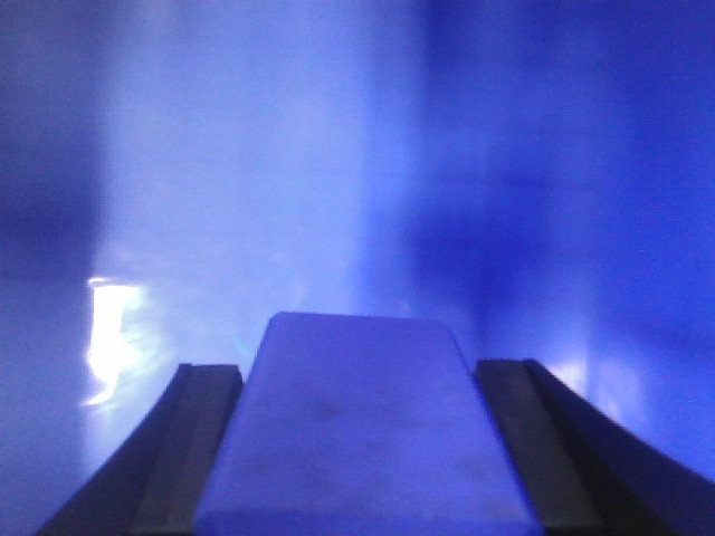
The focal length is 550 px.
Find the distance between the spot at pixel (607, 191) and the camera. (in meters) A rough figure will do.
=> 0.26
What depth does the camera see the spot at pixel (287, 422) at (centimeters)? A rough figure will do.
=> 8
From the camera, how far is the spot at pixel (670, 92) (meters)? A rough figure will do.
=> 0.25
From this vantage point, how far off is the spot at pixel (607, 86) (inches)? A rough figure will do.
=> 11
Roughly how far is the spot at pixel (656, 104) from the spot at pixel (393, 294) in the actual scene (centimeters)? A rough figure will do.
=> 15
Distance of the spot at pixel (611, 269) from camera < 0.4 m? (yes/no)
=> Yes.
